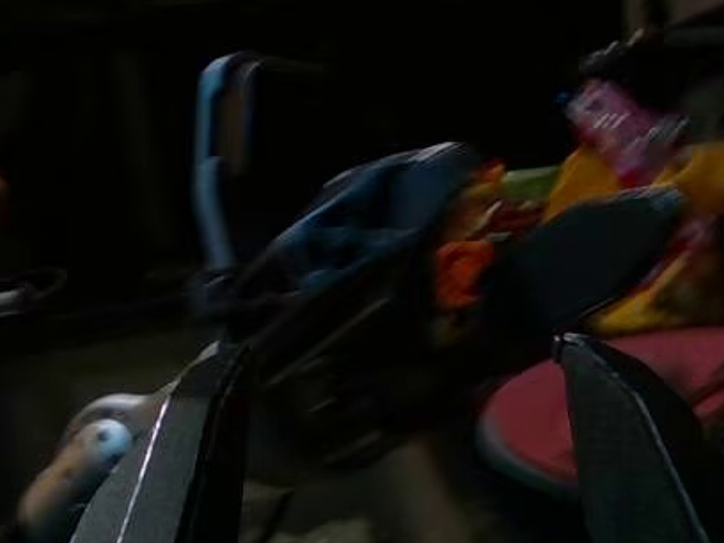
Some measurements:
Query: How far does the spot at x=272, y=350 lie from the point of view of this shot?
Result: around 18.4 cm
Query: In this photo, does the spot at x=620, y=453 lie less than 5 cm from the point the shot was taken from? True or false?
Result: false
Query: Need depth of the spot at x=265, y=288 from the camera.
Result: around 18.6 cm
Query: What is the distance between the camera and the spot at x=96, y=405?
Result: around 31.4 cm
Query: Range to the spot at x=36, y=536?
Result: around 29.1 cm
Query: From the spot at x=272, y=350, how far is the spot at x=265, y=288?
Result: around 1.6 cm
